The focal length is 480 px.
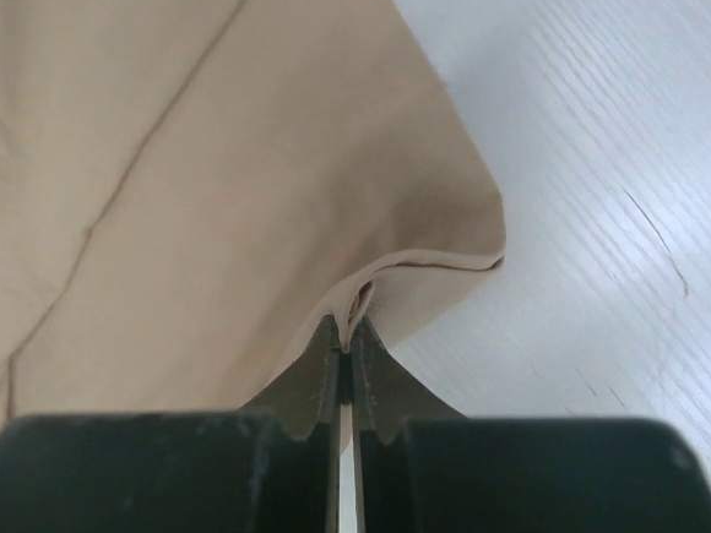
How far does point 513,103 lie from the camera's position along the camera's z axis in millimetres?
179

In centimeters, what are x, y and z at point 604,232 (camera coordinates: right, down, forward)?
(9.7, -1.3, 18.7)

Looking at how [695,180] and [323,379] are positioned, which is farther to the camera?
[695,180]

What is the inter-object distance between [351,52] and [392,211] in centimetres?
6.6

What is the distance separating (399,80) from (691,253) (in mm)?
130

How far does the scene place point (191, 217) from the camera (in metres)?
0.245

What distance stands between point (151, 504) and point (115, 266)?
26.9cm

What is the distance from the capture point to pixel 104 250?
0.267m

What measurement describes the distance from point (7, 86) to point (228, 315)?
16.4 centimetres

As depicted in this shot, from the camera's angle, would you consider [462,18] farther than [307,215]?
No

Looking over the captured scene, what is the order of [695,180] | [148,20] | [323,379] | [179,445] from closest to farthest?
[179,445] < [323,379] < [695,180] < [148,20]

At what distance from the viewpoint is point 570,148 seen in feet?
0.588

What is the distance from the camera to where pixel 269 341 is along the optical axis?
0.254 m

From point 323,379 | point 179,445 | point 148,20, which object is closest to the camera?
point 179,445

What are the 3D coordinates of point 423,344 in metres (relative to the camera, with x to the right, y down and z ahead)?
(0.032, 0.037, 0.226)

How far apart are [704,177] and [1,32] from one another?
0.313 metres

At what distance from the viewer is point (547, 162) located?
18.3 centimetres

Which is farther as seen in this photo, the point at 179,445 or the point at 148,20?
the point at 148,20

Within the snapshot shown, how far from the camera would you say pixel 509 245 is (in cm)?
19.9

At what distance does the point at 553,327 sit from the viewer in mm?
206

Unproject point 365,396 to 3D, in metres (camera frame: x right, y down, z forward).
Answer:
(0.002, 0.023, 0.085)

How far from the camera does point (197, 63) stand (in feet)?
0.697
